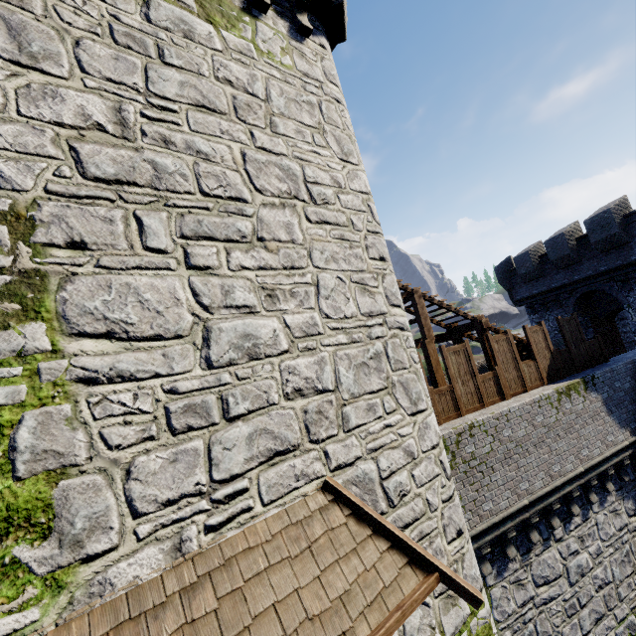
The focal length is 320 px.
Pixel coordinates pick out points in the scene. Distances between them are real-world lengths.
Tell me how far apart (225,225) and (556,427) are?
37.9ft

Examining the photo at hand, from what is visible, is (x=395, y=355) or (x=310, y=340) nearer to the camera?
(x=310, y=340)

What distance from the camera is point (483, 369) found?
15180mm

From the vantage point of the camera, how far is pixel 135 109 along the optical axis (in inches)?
158

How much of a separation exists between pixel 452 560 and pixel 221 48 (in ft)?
29.8

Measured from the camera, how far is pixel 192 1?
5.06 meters

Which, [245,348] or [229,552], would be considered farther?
[245,348]

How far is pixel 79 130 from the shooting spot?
3557mm

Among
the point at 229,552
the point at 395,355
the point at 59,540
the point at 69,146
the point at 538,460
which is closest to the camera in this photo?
the point at 59,540

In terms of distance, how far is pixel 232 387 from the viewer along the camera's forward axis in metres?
3.79

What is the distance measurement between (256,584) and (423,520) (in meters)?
2.96

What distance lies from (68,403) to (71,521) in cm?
98

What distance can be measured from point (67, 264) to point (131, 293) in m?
0.61

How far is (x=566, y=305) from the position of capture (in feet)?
62.5

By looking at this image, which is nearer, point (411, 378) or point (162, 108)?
point (162, 108)

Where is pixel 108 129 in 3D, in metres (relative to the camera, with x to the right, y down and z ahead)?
(-2.47, -2.22, 3.75)

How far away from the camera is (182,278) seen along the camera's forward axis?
3787 millimetres

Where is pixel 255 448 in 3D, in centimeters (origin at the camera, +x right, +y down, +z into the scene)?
(-73, 154, 376)

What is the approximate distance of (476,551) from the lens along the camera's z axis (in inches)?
332

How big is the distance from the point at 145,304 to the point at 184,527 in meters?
2.31

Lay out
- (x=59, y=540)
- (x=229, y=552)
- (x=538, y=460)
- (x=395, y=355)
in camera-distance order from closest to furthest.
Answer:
(x=59, y=540), (x=229, y=552), (x=395, y=355), (x=538, y=460)

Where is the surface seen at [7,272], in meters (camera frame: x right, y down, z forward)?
(-2.81, -0.41, 2.88)

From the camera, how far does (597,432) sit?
10688 millimetres
